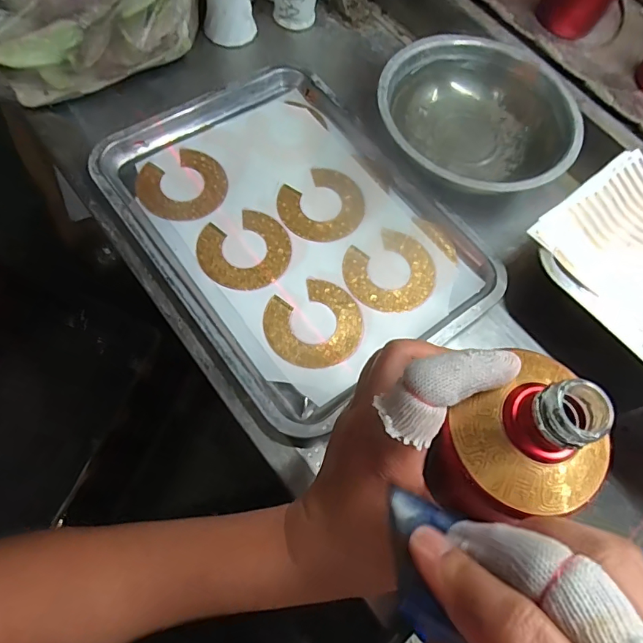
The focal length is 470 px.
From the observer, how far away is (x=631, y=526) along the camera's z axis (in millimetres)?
355

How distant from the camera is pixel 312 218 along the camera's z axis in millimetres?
454

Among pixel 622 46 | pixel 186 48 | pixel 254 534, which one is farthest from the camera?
pixel 622 46

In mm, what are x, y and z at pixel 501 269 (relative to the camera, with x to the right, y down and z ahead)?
(165, -48, 429)

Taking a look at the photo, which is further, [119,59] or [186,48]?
[186,48]

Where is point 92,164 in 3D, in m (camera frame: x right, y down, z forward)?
(-0.211, -0.145, 0.432)

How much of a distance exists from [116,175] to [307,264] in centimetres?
20.1

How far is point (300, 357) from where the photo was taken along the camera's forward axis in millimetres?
389

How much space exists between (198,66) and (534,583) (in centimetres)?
58.0

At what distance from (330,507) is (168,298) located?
236 millimetres

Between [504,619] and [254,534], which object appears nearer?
[504,619]

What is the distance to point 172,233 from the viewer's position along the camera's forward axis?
0.425m

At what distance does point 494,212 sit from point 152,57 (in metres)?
0.379

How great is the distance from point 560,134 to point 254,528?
46.7 centimetres

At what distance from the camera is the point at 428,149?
490mm

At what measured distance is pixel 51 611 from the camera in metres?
0.230

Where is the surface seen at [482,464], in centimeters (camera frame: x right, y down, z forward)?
(7.0, 6.2, 20.3)

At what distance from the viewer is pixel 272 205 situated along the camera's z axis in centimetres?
45.4

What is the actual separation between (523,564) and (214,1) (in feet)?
1.932

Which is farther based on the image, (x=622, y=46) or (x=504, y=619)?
(x=622, y=46)

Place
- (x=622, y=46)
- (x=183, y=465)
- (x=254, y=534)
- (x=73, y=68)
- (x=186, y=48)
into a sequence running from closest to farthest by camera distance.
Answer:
(x=254, y=534), (x=73, y=68), (x=186, y=48), (x=622, y=46), (x=183, y=465)

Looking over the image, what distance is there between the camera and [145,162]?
0.457 meters

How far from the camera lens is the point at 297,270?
0.429 meters
